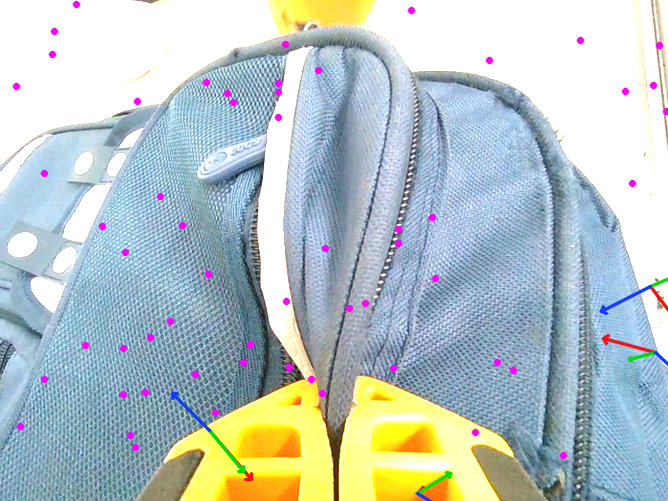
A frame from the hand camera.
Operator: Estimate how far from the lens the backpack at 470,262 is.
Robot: Estimated at 12.2 cm.
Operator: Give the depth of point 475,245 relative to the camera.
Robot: Approximately 12.4 cm.
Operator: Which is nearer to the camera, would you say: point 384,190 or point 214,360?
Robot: Point 384,190 is the nearer one.
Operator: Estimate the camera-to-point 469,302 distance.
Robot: I'd say 11.8 cm.
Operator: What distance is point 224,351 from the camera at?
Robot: The depth is 12.4 cm.
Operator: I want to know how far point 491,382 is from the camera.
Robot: Close to 10.9 cm.
